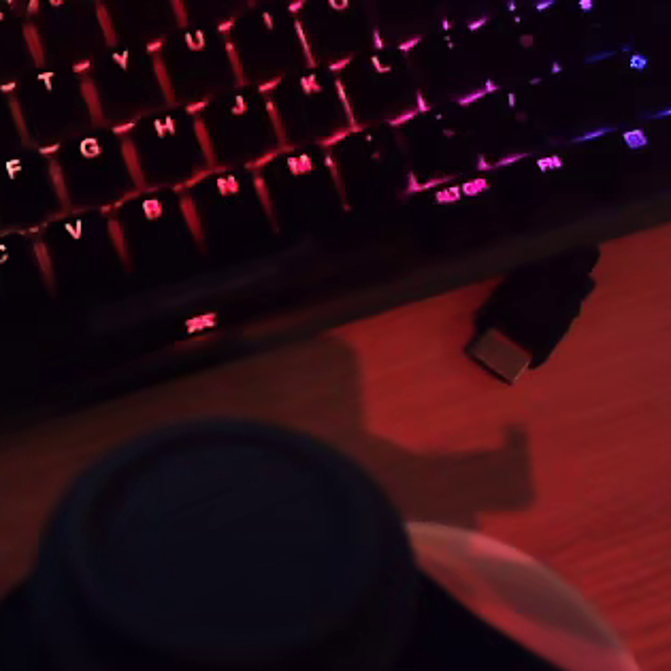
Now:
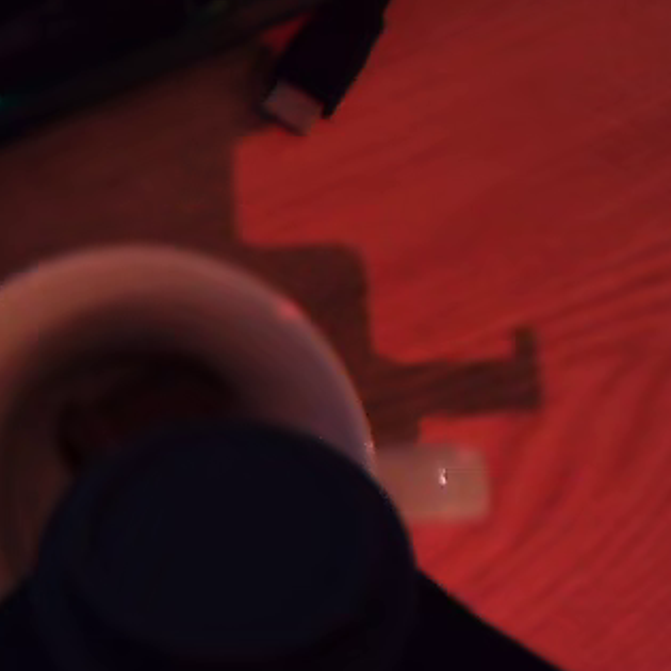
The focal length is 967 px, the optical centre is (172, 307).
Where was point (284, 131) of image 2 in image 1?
[491, 378]
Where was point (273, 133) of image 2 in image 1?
[480, 379]
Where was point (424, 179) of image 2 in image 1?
[627, 441]
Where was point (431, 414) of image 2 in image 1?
out of view
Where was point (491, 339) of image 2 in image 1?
out of view
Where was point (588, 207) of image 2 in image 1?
out of view
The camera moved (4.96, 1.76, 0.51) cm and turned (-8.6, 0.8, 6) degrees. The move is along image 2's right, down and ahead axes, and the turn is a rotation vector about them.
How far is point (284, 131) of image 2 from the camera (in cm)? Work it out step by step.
Match in image 1: (491, 378)
Lens distortion: small
Corrected for the turn = (491, 378) rotated by (8.6, -0.8, -6) degrees = (475, 200)
Parallax in x = 475 − 284 = 191 px
Pixels from centre = 475 − 172 = 303 px
Depth = (focal length × move right − pixels from centre × move ahead) ÷ parallax = (967 × 4.96 − 303 × 0.51) ÷ 191 = (4796.32 − 154.53) ÷ 191 = 4641.79 ÷ 191 = 24.3 cm
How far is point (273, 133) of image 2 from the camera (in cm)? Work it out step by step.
Match in image 1: (480, 379)
Lens distortion: small
Corrected for the turn = (480, 379) rotated by (8.6, -0.8, -6) degrees = (464, 202)
Parallax in x = 464 − 273 = 191 px
Pixels from centre = 464 − 172 = 292 px
Depth = (focal length × move right − pixels from centre × move ahead) ÷ parallax = (967 × 4.96 − 292 × 0.51) ÷ 191 = (4796.32 − 148.92) ÷ 191 = 4647.4 ÷ 191 = 24.3 cm
